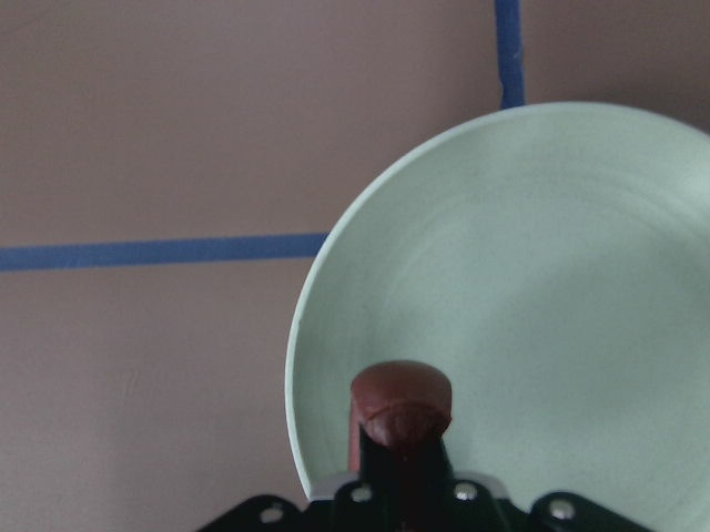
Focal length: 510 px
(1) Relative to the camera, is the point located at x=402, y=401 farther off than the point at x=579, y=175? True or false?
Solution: False
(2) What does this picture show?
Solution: A black gripper with a dark red object at its tip is over a pale green plate, which rests on a brownish surface marked with blue tape.
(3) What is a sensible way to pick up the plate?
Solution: Grip it by the rim.
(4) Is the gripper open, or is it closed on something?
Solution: It looks closed on something.
